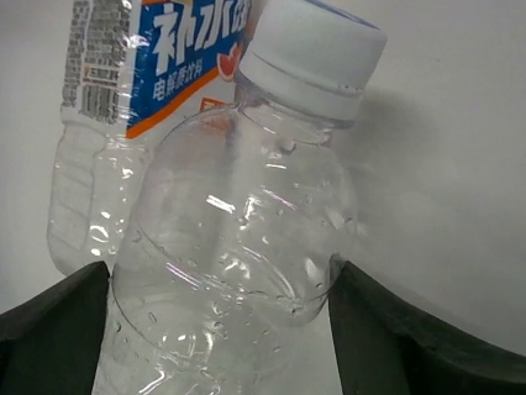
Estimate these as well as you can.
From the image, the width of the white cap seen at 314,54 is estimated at 3 centimetres.
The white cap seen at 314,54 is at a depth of 11 centimetres.
